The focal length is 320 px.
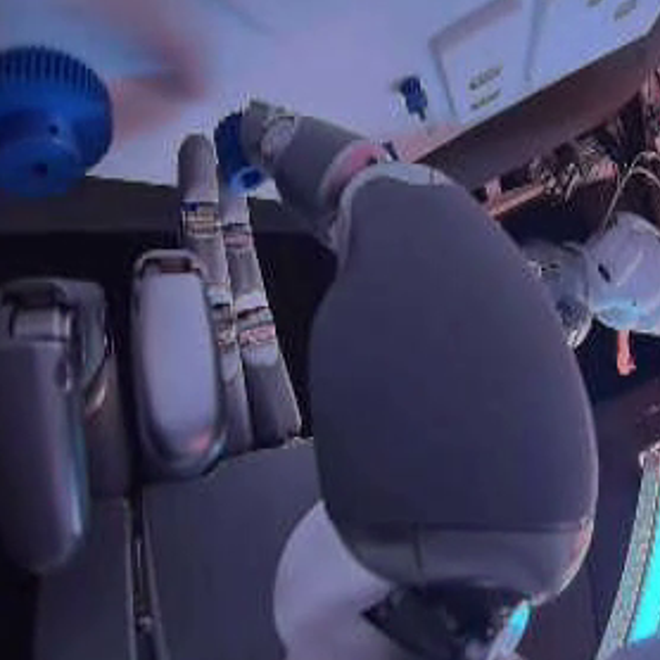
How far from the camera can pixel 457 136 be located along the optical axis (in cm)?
28.1

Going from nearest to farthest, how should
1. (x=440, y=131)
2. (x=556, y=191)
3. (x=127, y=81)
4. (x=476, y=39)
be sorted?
(x=127, y=81) < (x=476, y=39) < (x=440, y=131) < (x=556, y=191)

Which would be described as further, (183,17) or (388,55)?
(388,55)

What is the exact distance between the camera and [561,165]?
1.091 m

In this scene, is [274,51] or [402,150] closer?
[274,51]

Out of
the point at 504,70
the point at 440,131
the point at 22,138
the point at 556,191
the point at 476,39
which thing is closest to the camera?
the point at 22,138

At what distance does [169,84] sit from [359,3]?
0.265 feet

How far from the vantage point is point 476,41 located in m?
0.131

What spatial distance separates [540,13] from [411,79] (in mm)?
85

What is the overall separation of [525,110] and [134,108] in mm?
356

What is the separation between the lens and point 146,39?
76 mm

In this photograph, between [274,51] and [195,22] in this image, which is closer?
[195,22]

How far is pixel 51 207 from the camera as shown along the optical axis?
0.145 m

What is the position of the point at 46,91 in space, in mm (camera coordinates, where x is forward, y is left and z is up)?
(63, 91, 57)

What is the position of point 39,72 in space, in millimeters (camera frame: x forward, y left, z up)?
(59, 92, 61)

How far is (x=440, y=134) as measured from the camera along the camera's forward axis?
261mm

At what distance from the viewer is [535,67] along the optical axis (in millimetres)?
181

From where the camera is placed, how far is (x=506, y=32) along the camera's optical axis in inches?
5.10

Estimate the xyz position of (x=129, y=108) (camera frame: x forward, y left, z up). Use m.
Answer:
(0.101, 0.083, 0.071)

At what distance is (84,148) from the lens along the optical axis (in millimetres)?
91

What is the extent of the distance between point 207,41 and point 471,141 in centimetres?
31.0
